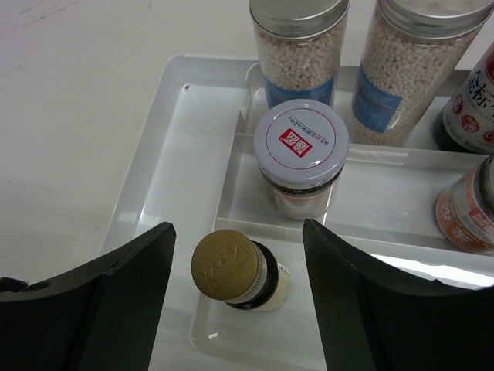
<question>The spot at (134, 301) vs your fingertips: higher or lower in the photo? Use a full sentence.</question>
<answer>The spot at (134, 301) is lower in the photo.</answer>
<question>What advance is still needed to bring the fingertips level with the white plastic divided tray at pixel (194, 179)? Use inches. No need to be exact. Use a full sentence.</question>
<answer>The approach depth from the fingertips to the white plastic divided tray at pixel (194, 179) is about 5 in.</answer>
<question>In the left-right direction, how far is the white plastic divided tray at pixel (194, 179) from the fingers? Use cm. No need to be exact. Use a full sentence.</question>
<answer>In the left-right direction, the white plastic divided tray at pixel (194, 179) is displaced from the claw by 5 cm to the left.</answer>
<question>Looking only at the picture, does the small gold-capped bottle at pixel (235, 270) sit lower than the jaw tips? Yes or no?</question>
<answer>Yes.</answer>
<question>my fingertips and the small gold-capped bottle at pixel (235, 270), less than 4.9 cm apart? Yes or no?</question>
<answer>yes</answer>
